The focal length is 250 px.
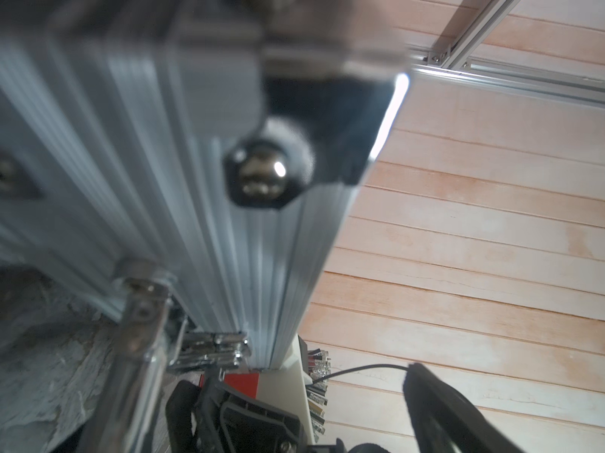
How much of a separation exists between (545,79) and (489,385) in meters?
0.598

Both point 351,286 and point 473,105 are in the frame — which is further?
point 473,105

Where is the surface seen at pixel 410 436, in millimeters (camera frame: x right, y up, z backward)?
(212, -392, -514)

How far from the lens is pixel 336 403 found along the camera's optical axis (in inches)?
20.02

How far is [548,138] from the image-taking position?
1.965ft

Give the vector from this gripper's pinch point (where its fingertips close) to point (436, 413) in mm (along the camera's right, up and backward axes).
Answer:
(48, -2, 13)

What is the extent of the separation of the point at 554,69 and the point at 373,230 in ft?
1.530

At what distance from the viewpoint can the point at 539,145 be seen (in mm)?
596

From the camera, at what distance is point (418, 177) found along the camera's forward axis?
1.867ft

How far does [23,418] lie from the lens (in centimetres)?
8.5

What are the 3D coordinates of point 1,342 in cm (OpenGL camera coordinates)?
(-9.9, -3.6, -7.5)

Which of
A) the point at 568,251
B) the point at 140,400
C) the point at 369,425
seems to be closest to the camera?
the point at 140,400

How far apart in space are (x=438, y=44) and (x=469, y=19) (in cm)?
5.8

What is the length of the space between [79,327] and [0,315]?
3.9 cm

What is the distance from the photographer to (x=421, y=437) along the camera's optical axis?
0.088 m

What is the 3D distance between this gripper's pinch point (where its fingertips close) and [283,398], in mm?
122

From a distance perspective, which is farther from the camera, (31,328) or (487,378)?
(487,378)

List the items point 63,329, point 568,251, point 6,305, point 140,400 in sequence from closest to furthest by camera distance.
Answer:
point 140,400 → point 6,305 → point 63,329 → point 568,251

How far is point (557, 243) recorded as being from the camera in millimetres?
583

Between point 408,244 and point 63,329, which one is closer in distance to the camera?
point 63,329

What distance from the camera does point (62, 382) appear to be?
102mm

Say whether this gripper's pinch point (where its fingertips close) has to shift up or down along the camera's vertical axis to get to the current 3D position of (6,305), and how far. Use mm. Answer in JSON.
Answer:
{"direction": "up", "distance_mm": 28}

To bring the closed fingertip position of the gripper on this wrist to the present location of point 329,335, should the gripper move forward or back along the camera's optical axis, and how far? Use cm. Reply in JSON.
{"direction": "forward", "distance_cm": 42.8}

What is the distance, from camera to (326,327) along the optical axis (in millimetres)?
523

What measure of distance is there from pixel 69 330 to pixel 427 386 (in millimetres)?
143

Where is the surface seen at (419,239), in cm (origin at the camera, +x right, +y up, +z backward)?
(24.3, -2.8, -55.8)

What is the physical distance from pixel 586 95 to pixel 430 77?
0.314m
